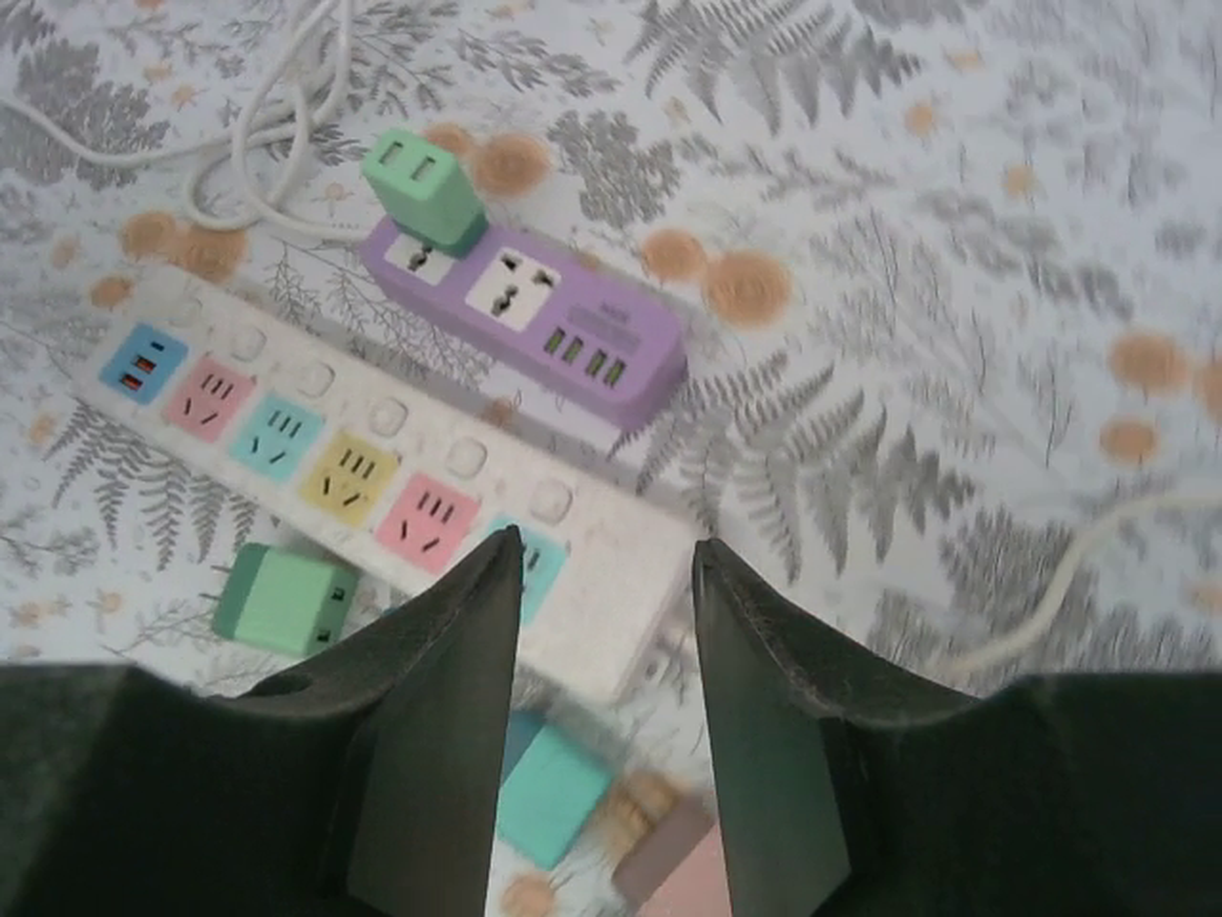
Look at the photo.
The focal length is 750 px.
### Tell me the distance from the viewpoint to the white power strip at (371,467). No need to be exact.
The camera is 32 centimeters from the white power strip at (371,467).

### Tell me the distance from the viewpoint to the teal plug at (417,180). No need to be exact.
The camera is 31 centimeters from the teal plug at (417,180).

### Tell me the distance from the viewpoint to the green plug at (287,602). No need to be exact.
The camera is 31 centimeters from the green plug at (287,602).

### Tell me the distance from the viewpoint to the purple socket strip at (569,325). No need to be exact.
The camera is 33 centimeters from the purple socket strip at (569,325).

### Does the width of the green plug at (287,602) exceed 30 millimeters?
Yes

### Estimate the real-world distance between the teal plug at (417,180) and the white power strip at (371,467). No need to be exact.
Approximately 12 centimeters.

